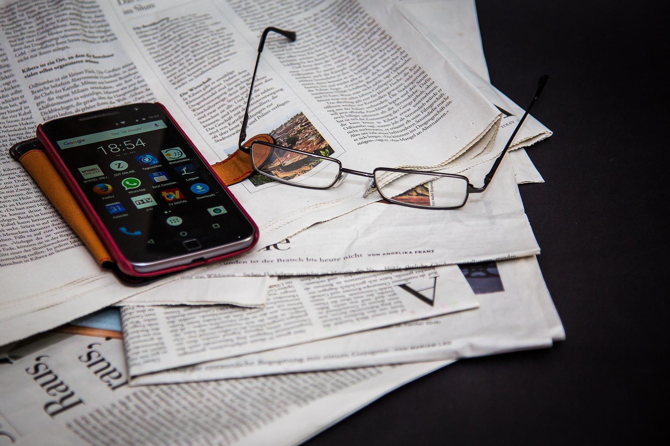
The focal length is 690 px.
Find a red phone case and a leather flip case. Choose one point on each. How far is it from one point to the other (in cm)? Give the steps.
Red phone case: pixel (103, 229), depth: about 35.9 cm
Leather flip case: pixel (75, 212), depth: about 37.5 cm
Gap in the image plane: about 2.2 cm
Depth gap = 37.5 - 35.9 = 1.6 cm
Straight-line distance = sqrt(gap in the image plane^2 + depth gap^2) = sqrt(2.2^2 + 1.6^2) = 2.7 cm
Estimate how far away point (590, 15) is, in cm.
56.8
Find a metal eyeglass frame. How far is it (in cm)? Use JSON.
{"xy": [366, 173], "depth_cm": 40.6}
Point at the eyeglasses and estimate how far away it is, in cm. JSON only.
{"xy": [380, 176], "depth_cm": 40.6}
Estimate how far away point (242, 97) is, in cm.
46.0
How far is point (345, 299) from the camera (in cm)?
35.6
